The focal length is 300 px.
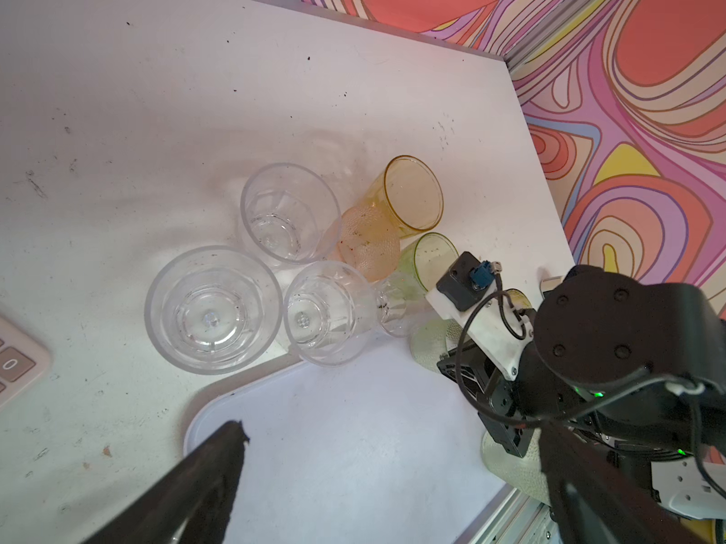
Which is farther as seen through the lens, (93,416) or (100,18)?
(100,18)

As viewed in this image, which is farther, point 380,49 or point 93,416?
point 380,49

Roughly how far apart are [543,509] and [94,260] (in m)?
0.634

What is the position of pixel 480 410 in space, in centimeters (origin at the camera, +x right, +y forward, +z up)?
(9.1, 22.6, -9.9)

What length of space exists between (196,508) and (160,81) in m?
0.367

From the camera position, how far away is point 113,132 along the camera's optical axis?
291mm

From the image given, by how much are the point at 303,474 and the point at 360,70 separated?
49.0 centimetres

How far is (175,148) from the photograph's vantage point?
0.312 meters

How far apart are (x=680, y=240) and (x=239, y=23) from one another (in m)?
0.807

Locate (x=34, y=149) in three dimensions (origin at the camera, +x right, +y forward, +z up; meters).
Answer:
(-0.257, 0.265, 0.091)

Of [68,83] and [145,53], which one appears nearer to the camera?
[68,83]

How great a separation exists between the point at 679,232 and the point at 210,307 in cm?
79.4

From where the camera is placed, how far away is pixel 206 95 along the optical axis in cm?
33.6

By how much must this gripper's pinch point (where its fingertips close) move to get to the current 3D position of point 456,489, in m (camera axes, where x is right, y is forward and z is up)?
(0.113, 0.290, -0.212)

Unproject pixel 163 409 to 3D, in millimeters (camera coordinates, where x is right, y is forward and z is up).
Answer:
(-162, 270, -106)

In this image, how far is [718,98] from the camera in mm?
451

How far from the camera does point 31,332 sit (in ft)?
0.802

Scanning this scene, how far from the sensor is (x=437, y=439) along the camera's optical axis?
0.385m

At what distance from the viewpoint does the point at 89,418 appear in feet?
0.816

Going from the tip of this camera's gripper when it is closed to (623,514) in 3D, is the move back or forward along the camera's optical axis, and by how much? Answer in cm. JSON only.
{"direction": "back", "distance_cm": 3.7}

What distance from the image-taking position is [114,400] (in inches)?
10.12

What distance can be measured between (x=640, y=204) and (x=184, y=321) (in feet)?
2.626

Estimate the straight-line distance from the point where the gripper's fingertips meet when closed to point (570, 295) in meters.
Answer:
0.127

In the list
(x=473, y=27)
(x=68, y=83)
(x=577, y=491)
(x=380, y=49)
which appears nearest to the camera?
(x=577, y=491)

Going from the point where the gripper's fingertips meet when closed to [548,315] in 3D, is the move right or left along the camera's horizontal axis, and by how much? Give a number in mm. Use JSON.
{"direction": "right", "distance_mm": 96}

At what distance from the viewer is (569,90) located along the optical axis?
635 millimetres

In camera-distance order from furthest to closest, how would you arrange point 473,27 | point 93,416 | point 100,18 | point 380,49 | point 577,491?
point 473,27
point 380,49
point 100,18
point 93,416
point 577,491
